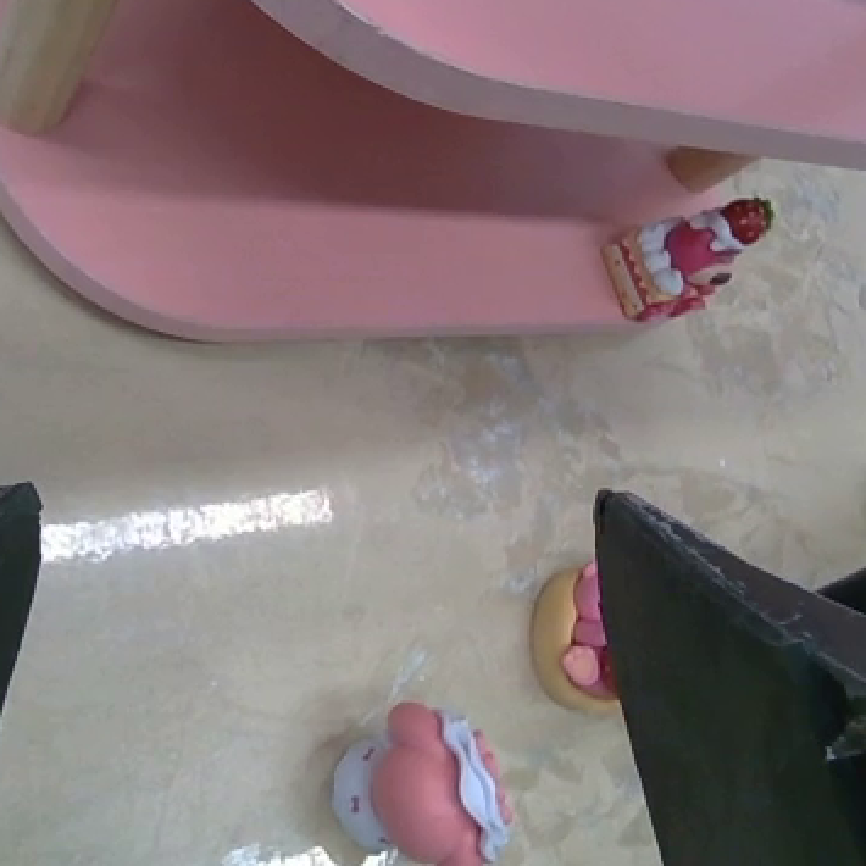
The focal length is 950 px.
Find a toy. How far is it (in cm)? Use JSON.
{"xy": [415, 789], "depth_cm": 30.4}
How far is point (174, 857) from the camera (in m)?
0.31
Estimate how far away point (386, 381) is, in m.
0.41
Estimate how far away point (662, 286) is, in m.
0.44
